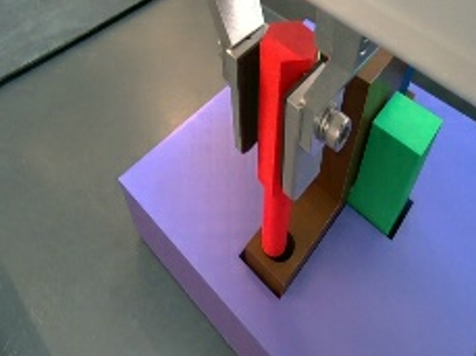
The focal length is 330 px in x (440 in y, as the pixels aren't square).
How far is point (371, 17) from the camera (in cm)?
6.9
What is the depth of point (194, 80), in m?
0.373
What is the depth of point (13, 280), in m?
0.253
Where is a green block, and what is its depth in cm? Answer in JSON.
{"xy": [402, 136], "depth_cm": 18.0}
